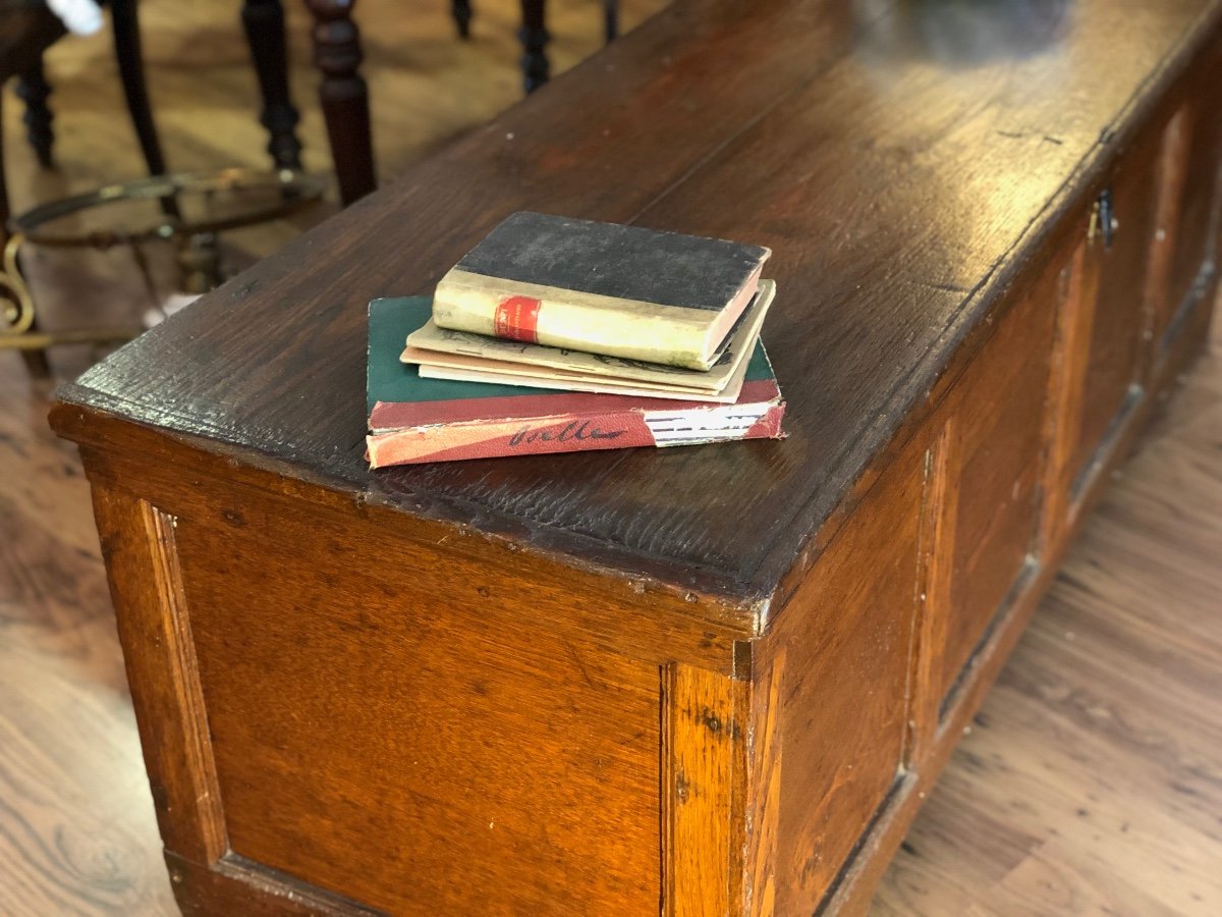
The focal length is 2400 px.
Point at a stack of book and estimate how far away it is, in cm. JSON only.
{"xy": [575, 344], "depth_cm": 135.1}
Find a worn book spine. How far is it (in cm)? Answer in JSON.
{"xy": [572, 429], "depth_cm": 135.4}
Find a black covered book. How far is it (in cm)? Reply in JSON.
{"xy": [601, 288], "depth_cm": 136.7}
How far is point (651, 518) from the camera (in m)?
1.32
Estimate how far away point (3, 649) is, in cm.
203.3
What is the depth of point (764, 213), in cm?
167.4
